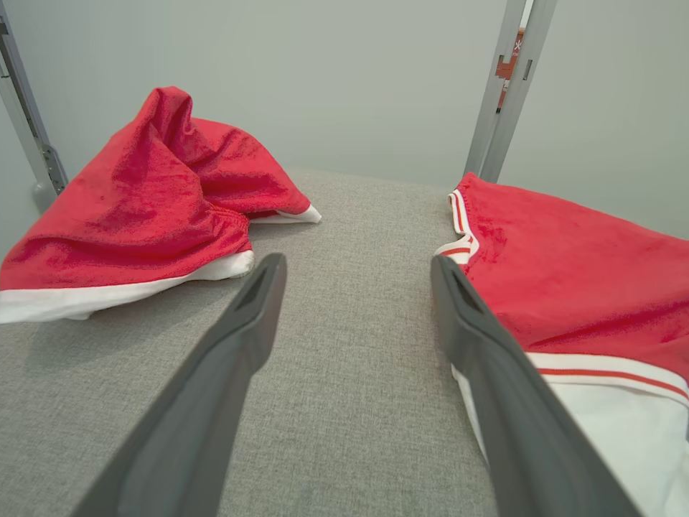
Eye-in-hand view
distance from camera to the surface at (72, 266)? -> about 198 mm
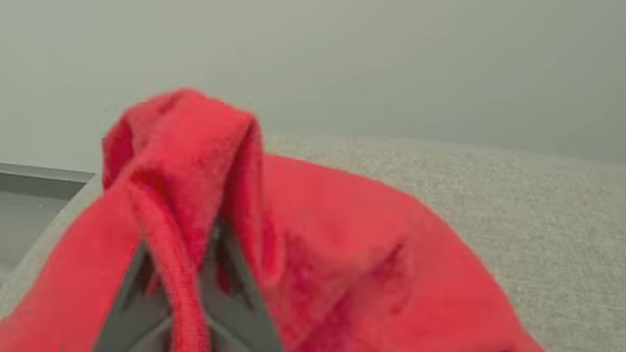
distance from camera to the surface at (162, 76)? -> about 635 mm
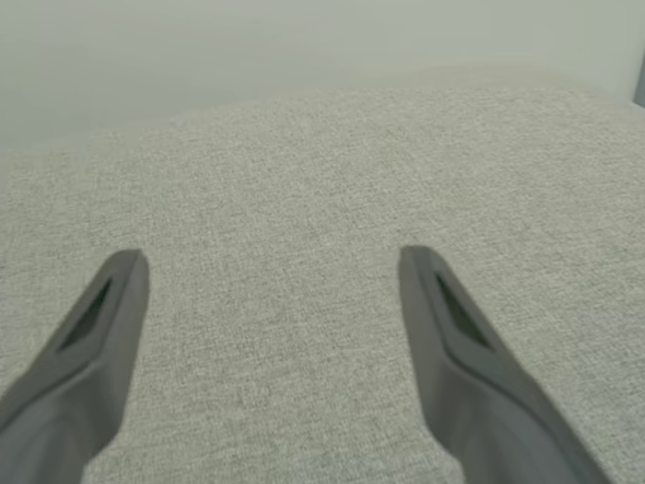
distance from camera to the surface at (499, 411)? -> about 79 mm
